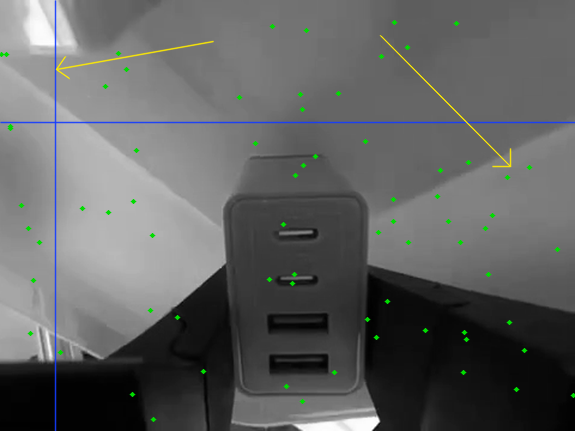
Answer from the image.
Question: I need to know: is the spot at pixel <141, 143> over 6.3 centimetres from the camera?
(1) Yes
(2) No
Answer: 1

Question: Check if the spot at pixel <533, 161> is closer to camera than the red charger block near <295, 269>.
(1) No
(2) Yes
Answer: 1

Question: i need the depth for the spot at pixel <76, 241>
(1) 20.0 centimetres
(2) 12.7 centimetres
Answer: 1

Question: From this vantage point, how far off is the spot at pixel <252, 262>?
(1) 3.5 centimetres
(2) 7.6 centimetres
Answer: 2

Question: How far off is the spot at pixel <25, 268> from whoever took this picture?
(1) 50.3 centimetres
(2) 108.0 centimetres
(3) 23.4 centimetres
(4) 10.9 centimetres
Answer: 3

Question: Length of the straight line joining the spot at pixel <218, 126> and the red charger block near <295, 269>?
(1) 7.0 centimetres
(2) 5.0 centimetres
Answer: 1

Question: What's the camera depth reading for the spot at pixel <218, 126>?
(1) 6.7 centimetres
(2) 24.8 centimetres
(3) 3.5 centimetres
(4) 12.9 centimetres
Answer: 4

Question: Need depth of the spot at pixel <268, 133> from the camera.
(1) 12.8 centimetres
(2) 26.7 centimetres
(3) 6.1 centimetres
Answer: 1

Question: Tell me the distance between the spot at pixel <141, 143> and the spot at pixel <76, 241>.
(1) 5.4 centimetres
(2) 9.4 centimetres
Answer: 2

